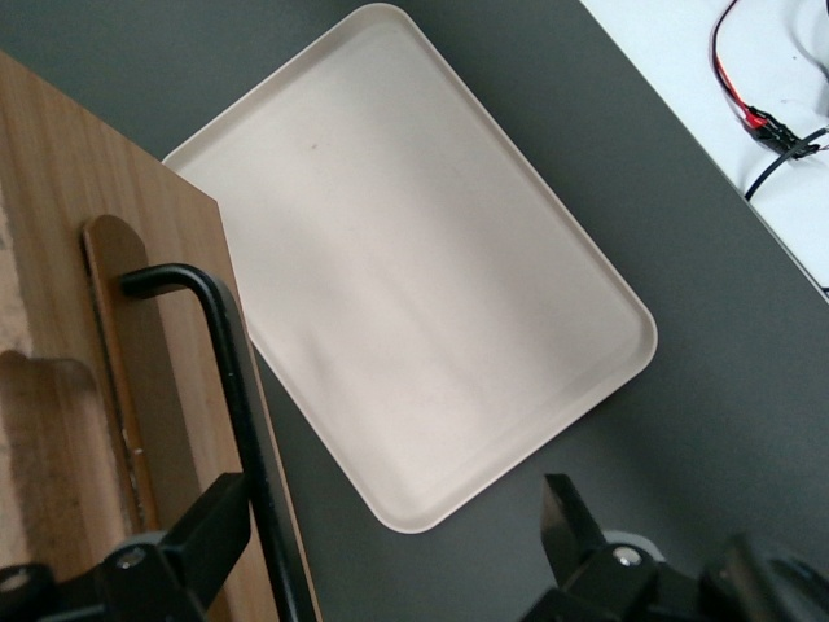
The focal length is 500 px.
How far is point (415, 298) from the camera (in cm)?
42.4
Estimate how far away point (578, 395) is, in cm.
40.8
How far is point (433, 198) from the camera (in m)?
0.429
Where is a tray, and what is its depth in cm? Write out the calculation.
Pixel: (435, 311)
Endpoints: (260, 83), (537, 447)
Apparent size = √((537 - 260)² + (447 - 83)²) = 457 px
Physical size ≈ 39.6 cm
Depth = focal length × physical size / apparent size = 500 × 39.6 / 457 = 43.3 cm
